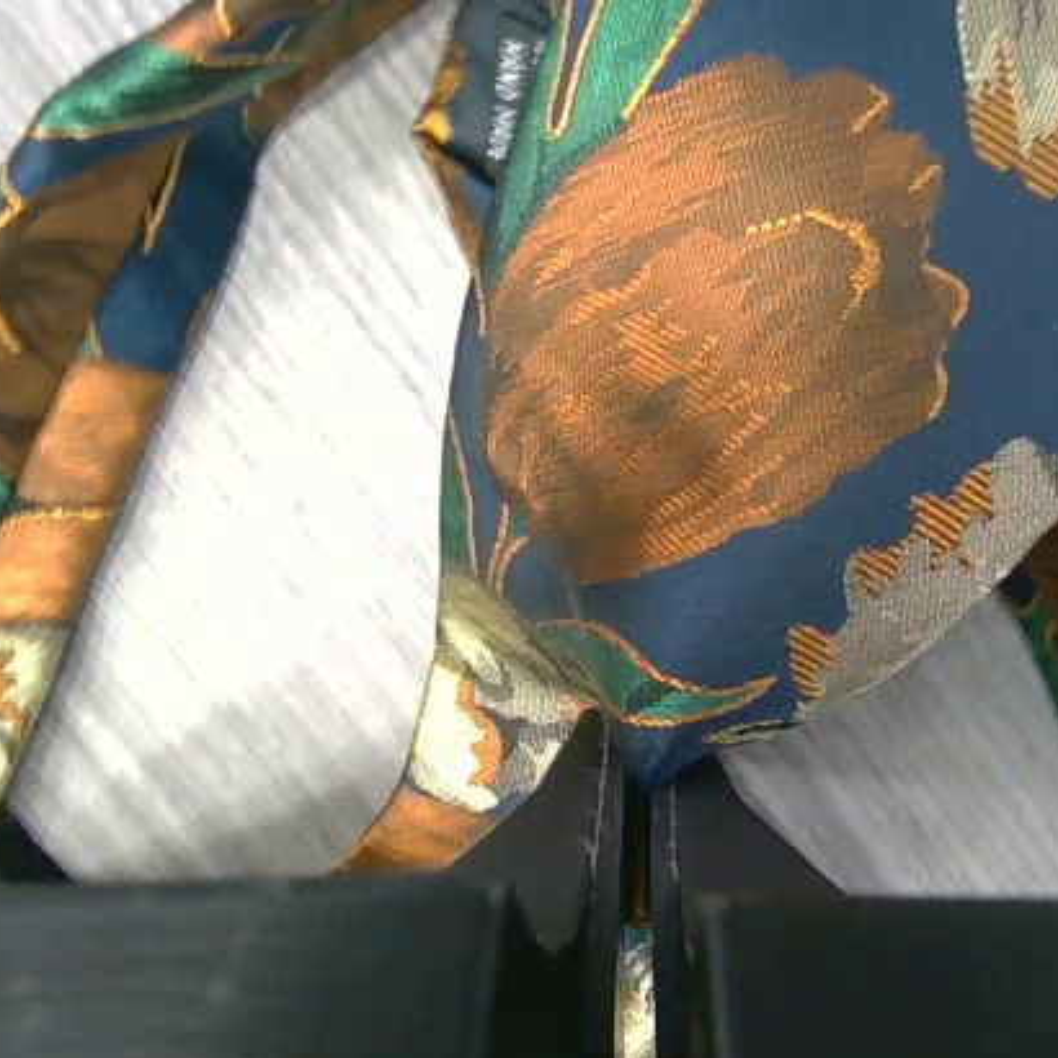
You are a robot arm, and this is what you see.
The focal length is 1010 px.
To put the necktie at the image centre by sliding the object itself, should it move right or left?

left

The necktie would fall on which page of a book spread, right or left, if the image is printed mirrored?

left

From the middle of the image, which direction, left or right, should a sideways sweep go so that it reaches the border having never met the orange flower at <721, 310>?

left

